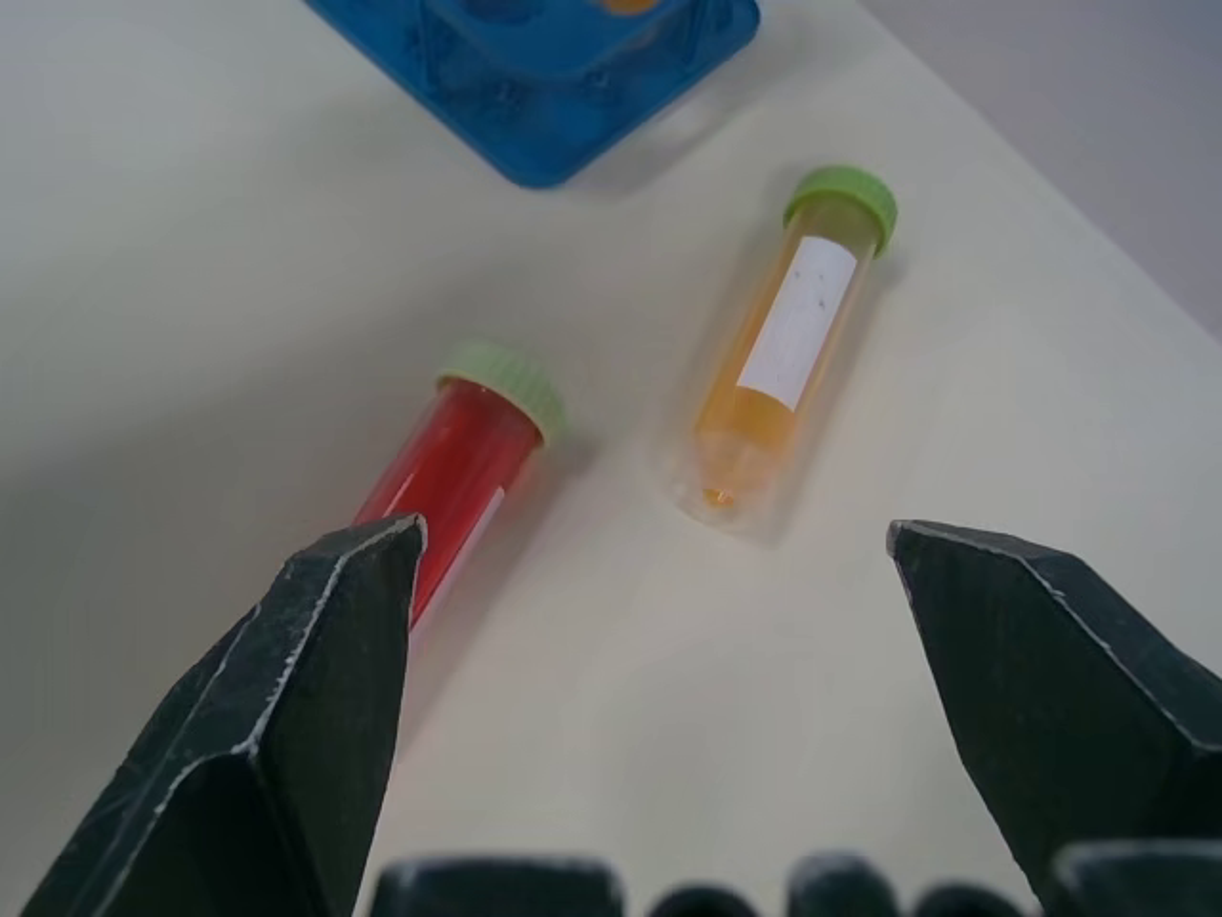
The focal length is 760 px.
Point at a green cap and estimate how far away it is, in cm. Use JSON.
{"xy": [485, 363], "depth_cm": 19.9}
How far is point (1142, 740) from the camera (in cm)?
6.0
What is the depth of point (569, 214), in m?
0.255
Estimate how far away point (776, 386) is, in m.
0.223
